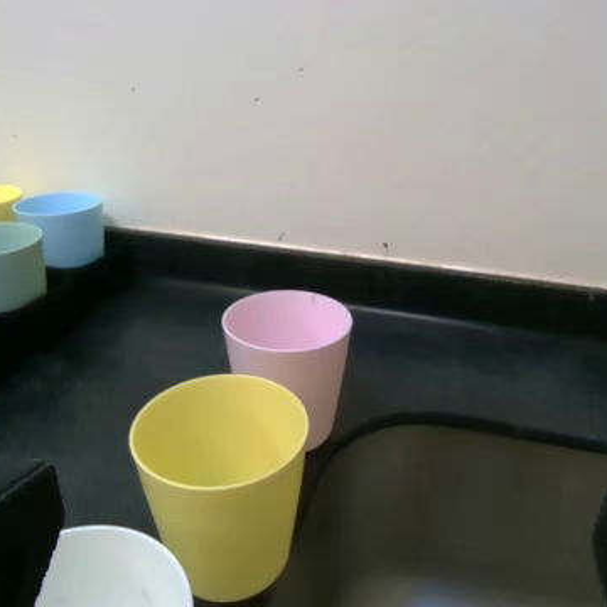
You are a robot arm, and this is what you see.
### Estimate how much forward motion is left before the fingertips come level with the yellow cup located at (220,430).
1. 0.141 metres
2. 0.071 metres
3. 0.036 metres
1

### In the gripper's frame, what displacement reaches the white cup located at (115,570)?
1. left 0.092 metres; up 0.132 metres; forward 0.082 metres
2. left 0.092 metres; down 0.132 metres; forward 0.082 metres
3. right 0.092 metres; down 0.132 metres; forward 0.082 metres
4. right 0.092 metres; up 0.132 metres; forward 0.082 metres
2

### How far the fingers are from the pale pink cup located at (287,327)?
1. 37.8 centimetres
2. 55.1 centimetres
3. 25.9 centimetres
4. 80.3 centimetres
3

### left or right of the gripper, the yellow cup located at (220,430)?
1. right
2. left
2

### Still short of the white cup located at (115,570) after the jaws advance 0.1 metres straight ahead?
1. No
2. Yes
1

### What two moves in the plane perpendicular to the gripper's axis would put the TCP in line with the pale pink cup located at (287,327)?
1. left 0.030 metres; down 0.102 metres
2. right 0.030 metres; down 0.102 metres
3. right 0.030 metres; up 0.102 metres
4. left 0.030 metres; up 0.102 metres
1

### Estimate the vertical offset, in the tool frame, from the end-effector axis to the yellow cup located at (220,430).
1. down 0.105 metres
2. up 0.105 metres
1

